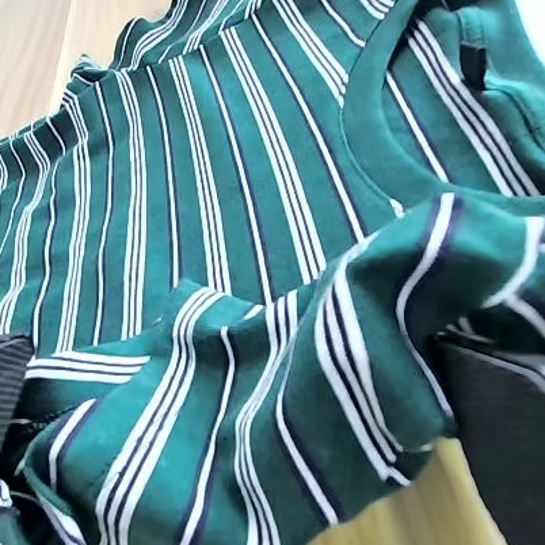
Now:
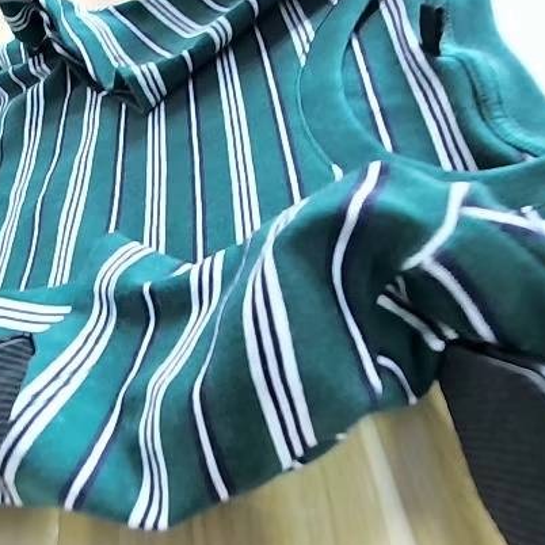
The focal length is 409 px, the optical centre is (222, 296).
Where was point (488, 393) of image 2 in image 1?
on the gripper
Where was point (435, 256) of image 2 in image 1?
moved
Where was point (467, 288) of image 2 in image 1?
moved
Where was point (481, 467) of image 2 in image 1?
on the gripper
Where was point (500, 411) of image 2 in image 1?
on the gripper
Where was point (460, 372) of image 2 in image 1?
on the gripper
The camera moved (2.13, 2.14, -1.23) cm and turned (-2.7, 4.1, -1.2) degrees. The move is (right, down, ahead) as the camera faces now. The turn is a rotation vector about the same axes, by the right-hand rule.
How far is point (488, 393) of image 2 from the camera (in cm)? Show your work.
Same point in image 1: it moves with the camera, so can't triangulate
Depth by eye ≈ 7.0 cm
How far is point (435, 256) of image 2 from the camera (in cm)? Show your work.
Same point in image 1: it moved, so can't triangulate
Depth by eye ≈ 7.4 cm
